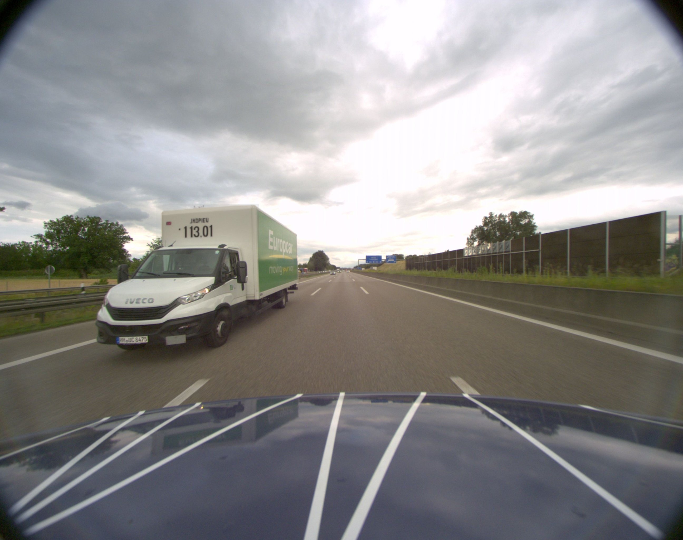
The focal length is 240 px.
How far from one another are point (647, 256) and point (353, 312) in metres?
34.4

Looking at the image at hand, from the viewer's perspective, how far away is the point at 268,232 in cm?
747

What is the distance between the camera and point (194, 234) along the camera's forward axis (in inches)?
256

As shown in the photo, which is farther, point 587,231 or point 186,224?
point 587,231

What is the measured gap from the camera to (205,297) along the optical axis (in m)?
4.75

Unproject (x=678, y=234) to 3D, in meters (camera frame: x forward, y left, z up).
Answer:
(25.16, -35.24, 3.97)

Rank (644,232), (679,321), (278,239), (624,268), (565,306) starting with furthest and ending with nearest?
(624,268) → (644,232) → (278,239) → (565,306) → (679,321)

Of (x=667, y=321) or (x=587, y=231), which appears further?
(x=587, y=231)

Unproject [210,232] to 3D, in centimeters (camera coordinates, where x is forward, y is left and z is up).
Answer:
(647, 356, 109)

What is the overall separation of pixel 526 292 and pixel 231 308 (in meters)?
8.74

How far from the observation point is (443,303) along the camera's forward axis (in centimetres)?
1095

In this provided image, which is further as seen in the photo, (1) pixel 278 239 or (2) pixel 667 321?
(1) pixel 278 239

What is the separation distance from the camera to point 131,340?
168 inches

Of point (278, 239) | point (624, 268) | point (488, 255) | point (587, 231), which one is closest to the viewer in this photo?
point (278, 239)

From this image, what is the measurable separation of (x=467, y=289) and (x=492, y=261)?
48.2m

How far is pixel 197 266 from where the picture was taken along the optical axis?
254 inches

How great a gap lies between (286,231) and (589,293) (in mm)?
9838

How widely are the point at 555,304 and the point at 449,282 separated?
6846mm

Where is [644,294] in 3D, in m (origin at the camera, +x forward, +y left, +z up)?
(4.95, -6.21, -0.46)

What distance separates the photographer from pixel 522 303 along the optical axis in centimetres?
777

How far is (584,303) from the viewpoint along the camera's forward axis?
5813 millimetres

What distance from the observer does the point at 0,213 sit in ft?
221

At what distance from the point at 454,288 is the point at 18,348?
1541 centimetres
